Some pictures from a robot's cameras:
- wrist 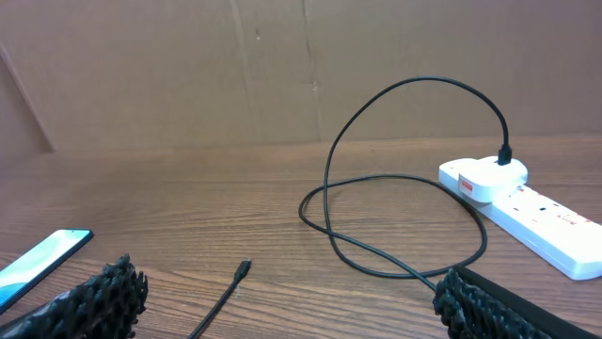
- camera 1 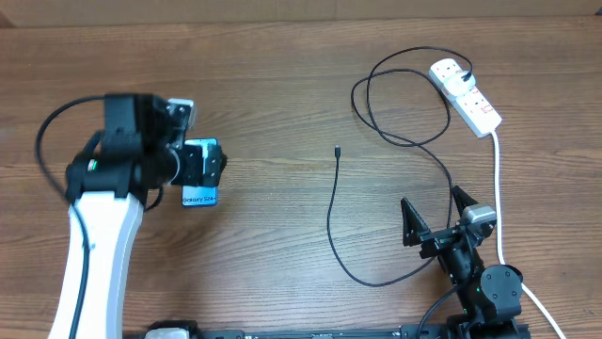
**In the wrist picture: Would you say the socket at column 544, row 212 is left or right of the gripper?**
right

